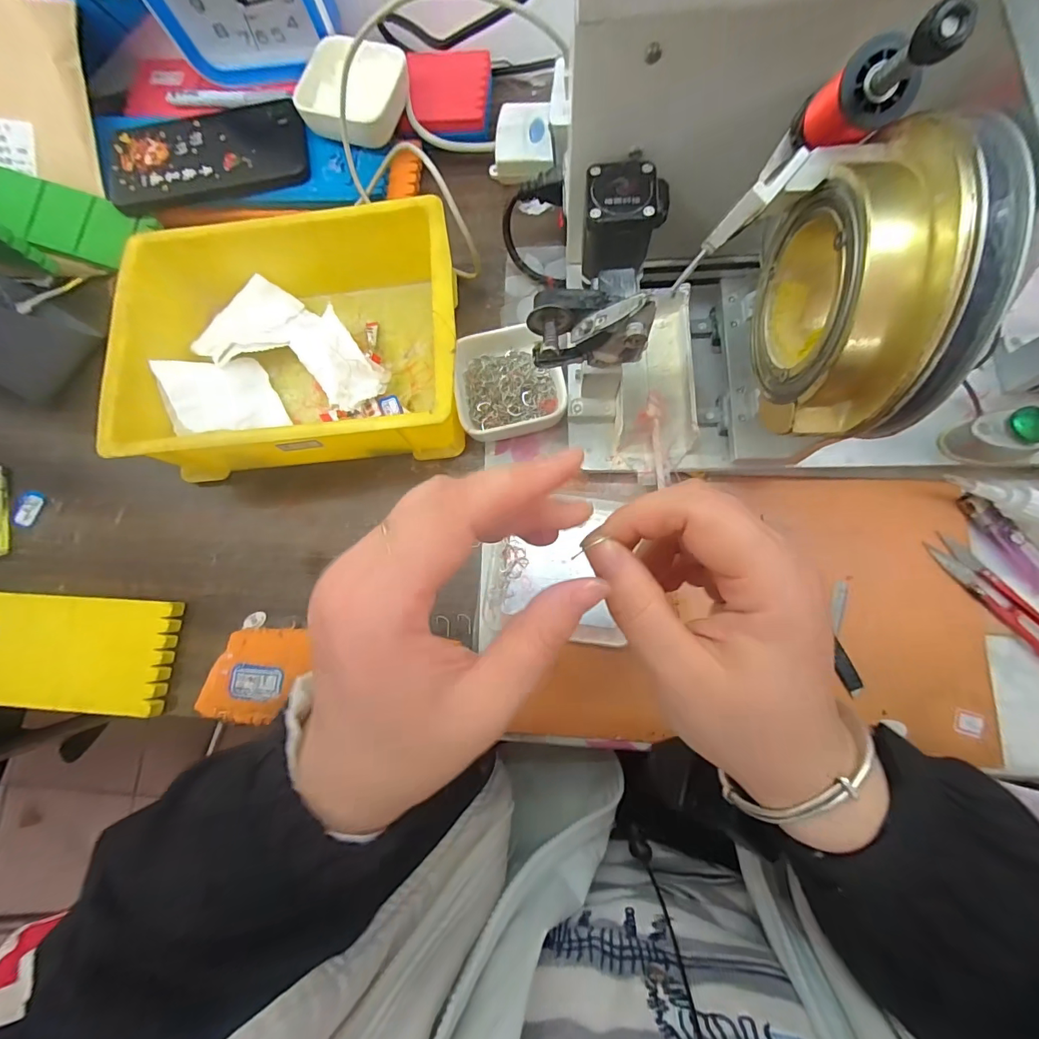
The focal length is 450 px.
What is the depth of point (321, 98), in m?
0.37
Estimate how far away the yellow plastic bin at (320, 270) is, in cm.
34.0
